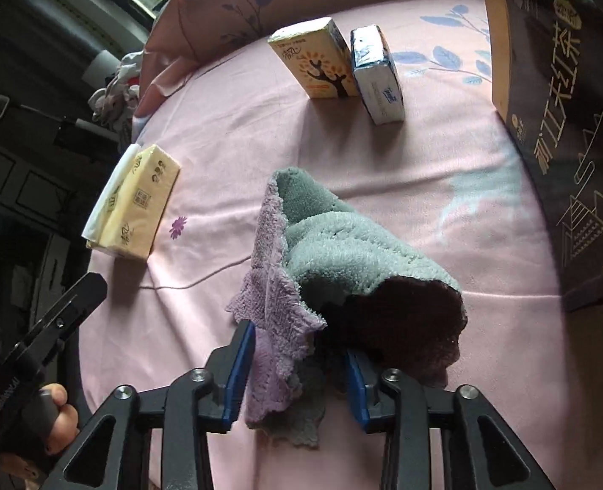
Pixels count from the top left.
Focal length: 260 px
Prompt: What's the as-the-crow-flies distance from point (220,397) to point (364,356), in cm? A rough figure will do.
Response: Around 5cm.

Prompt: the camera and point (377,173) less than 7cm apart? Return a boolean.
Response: false

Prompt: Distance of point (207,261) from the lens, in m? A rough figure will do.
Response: Somewhere near 0.19m.

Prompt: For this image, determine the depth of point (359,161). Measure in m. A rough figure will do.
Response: Somewhere near 0.16m.

